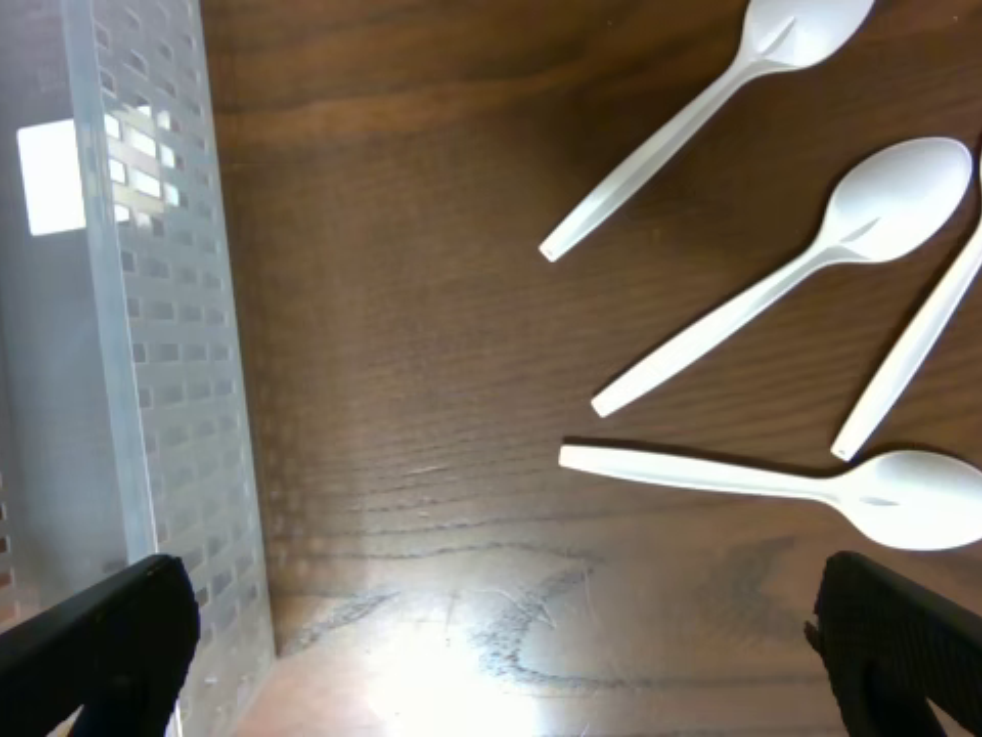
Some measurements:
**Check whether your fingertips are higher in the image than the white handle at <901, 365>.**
no

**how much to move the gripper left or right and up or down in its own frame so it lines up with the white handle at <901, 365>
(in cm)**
15.1 centimetres to the right, 3.1 centimetres down

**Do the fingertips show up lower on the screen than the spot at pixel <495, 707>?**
no

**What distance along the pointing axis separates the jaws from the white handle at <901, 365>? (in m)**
approximately 0.154 metres

